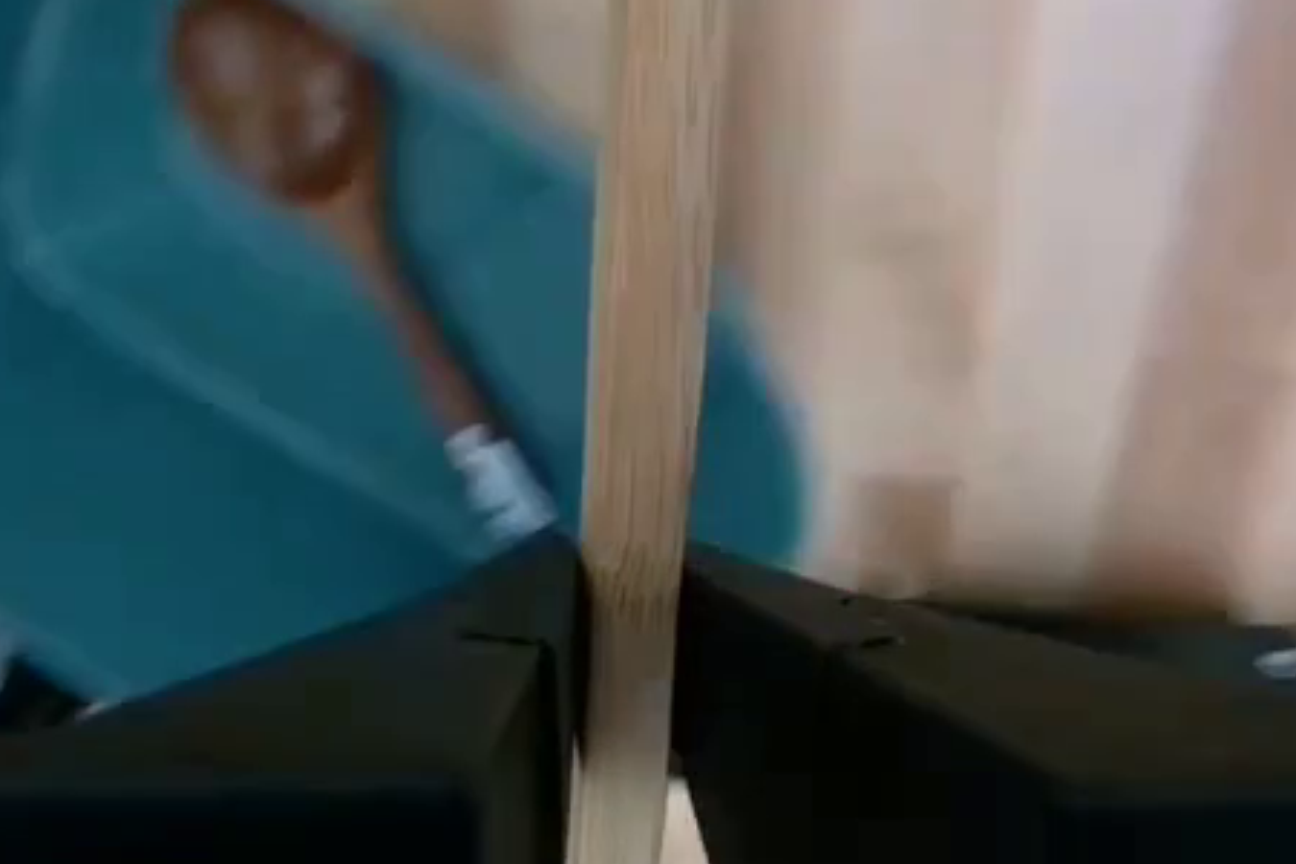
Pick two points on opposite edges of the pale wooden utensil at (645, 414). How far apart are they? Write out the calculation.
Actual size ≈ 1.1 cm
Edges: (586, 411), (699, 417)
Apparent size = sqrt((699 - 586)^2 + (417 - 411)^2) = 113 px
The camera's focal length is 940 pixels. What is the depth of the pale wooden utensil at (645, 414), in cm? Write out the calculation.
Depth = focal length * actual size / apparent size = 940 * 1.1 / 113 = 9.2 cm
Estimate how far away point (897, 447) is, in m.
0.305
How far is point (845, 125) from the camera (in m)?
0.265
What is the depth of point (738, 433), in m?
0.195
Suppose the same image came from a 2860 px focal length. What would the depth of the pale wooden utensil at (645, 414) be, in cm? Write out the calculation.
Depth = focal length * actual size / apparent size = 2860 * 1.1 / 113 = 27.8 cm
